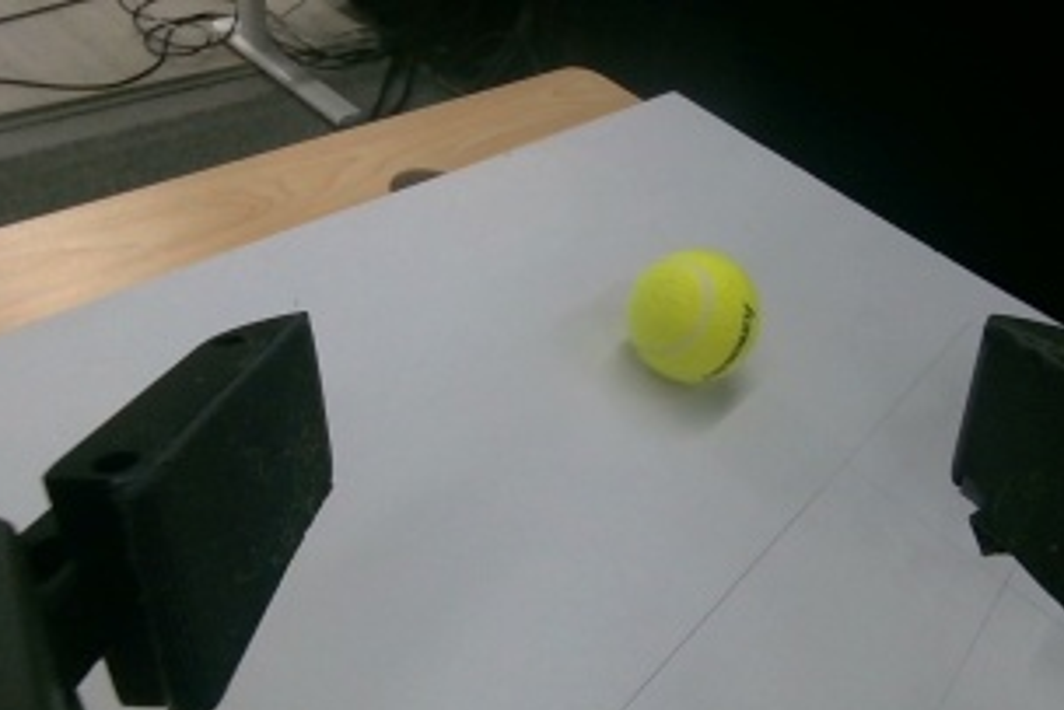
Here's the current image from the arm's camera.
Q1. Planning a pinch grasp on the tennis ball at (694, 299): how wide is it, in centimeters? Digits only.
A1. 6.4

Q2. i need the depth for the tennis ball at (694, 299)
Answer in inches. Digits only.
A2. 14.0

